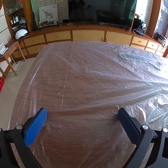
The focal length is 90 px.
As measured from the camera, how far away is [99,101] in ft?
0.393

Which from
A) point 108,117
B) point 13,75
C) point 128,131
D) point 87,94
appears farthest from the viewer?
point 13,75

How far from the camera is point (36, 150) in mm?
72

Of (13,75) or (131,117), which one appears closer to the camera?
(131,117)

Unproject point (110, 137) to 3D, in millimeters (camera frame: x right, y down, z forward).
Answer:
(33, 68, 88)

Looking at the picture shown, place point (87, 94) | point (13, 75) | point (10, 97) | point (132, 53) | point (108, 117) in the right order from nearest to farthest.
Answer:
point (108, 117) → point (87, 94) → point (132, 53) → point (10, 97) → point (13, 75)

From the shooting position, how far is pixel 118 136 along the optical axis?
0.089 meters

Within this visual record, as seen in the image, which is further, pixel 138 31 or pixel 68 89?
pixel 138 31

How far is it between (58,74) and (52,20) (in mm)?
1658

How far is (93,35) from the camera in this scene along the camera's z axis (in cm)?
128.0

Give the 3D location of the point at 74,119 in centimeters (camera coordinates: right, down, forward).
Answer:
(-1.2, 4.6, 10.3)

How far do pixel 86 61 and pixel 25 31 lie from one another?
1782 millimetres

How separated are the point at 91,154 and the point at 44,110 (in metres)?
0.082

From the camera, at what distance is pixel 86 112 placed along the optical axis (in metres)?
0.109

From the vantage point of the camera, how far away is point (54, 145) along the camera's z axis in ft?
0.264

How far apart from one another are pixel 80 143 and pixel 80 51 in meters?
0.185

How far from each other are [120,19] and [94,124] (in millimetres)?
1798

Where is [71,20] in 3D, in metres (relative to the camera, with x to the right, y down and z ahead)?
(-0.207, -1.128, 1.190)

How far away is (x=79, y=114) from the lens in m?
0.108

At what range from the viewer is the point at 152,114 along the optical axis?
104 mm

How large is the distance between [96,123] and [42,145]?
77mm

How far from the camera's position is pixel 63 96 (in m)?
0.122

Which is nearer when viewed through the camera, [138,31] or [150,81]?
[150,81]
